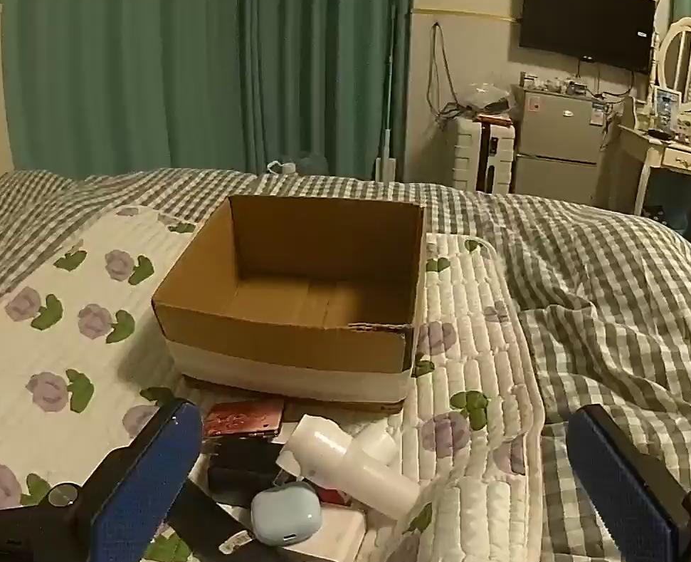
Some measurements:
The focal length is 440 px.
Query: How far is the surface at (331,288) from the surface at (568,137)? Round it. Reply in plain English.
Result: The distance is about 172 cm.
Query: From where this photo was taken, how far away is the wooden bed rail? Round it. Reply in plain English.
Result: No wooden bed rail in view, so I can't say.
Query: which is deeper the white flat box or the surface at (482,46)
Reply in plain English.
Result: The surface at (482,46), it's more distant.
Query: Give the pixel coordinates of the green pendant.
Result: I can't tell, because I don't see any green pendant.
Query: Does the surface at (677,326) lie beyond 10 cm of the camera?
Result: yes
